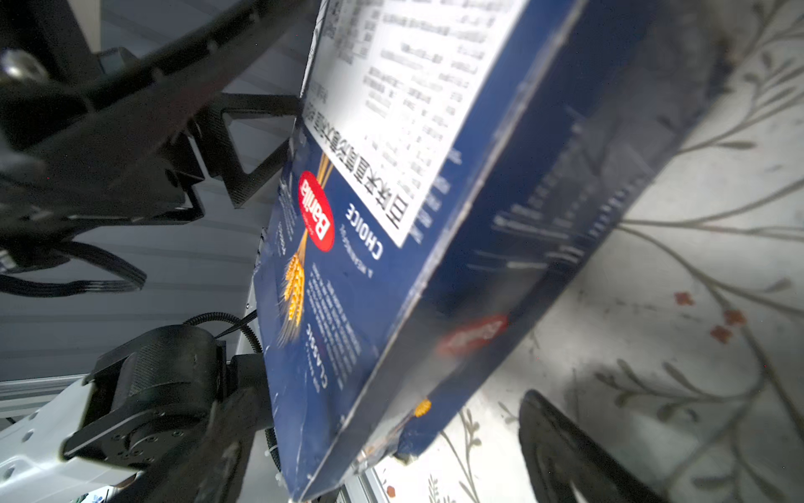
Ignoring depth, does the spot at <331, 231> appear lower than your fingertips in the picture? No.
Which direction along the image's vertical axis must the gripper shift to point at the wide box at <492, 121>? Up.
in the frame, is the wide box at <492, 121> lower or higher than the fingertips Higher.
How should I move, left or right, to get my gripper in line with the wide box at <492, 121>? Right.
